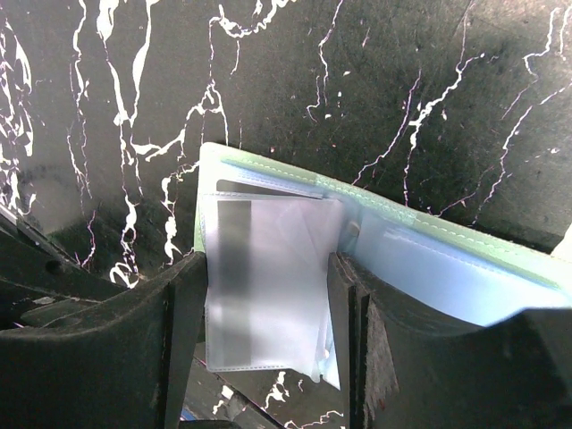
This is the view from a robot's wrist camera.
is the surface at x=26, y=202 behind the surface at x=231, y=322 depth-wise
Yes or no? -> yes
What's the extra depth of the surface at x=23, y=190 beyond the surface at x=374, y=88? Measure in millimeters. -> 155
the surface at x=501, y=380 further than 90 millimeters from cam
Yes or no? -> no
Looking at this photo, what's the depth of the surface at x=392, y=144? Measure in millimeters. -> 126
distance from camera to the surface at x=159, y=407? Measure in millimeters. -> 88
